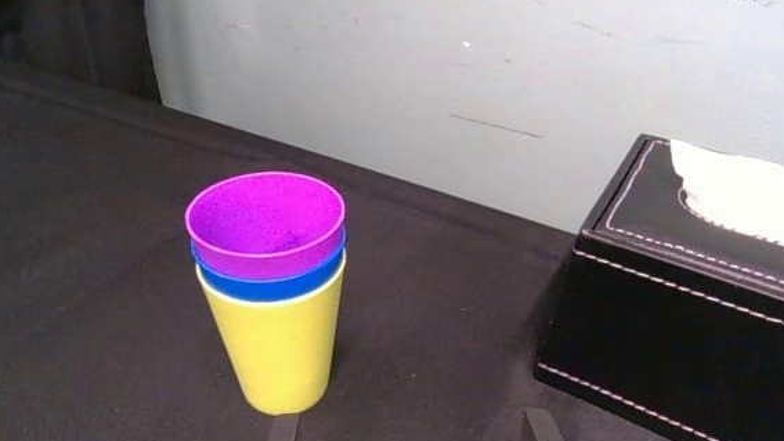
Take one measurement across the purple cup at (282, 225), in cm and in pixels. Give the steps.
Physical size ≈ 6.1 cm
Edges: (185, 225), (343, 225)
Apparent size = 343 − 185 = 158 px
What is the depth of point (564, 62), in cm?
58.5
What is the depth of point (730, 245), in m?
0.227
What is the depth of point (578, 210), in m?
0.661
